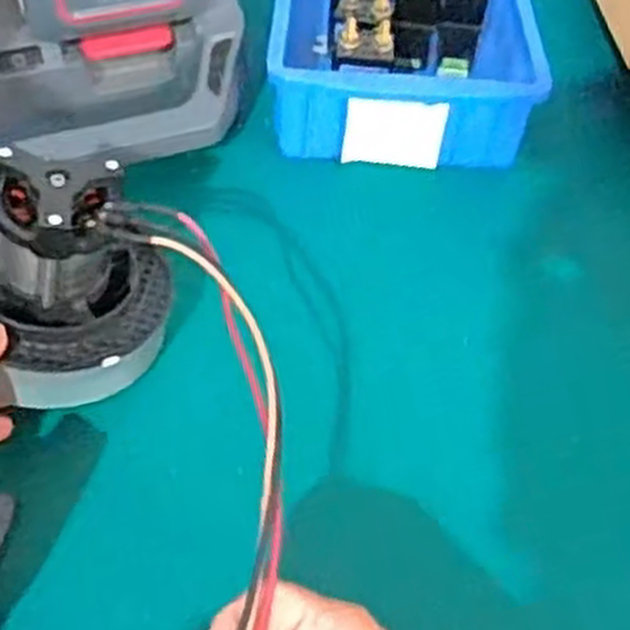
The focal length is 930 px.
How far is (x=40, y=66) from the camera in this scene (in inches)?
22.35

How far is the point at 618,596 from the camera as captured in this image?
0.47 metres

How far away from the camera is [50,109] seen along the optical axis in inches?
22.76

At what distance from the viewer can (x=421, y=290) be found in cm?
56.7

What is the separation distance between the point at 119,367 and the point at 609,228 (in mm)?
322

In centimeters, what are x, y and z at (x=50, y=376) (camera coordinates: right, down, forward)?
(-13.1, 3.1, 46.3)

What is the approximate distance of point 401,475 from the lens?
0.50 metres

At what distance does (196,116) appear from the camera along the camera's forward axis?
22.99 inches

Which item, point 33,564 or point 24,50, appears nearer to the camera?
point 33,564

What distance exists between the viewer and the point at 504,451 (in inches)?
20.40

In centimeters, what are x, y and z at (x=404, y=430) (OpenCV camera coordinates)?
(5.0, 6.4, 51.3)

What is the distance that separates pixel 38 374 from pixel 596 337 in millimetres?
322

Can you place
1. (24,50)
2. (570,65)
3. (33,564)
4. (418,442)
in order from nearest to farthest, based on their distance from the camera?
(33,564) < (418,442) < (24,50) < (570,65)

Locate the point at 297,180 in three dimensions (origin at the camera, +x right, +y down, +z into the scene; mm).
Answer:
(-11, -87, 605)

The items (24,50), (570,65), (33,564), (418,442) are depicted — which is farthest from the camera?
(570,65)

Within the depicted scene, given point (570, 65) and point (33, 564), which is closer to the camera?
point (33, 564)

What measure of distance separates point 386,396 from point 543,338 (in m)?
0.11

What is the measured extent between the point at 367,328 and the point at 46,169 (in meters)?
0.20

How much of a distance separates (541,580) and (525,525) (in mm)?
30

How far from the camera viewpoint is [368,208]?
0.60m

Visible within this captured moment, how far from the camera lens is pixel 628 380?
1.786ft

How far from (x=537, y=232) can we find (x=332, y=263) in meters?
0.14

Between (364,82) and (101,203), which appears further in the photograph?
(364,82)
